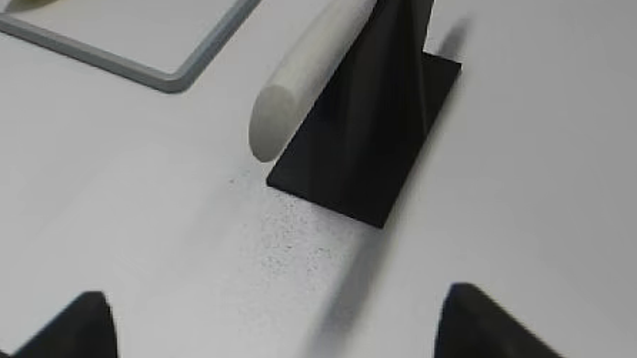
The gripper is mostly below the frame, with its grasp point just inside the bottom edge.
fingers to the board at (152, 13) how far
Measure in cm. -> 44.8 cm
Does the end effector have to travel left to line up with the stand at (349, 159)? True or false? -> False
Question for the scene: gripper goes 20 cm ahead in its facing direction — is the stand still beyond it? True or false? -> True
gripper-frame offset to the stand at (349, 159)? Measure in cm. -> Right by 4.4 cm, down by 7.2 cm and forward by 27.2 cm
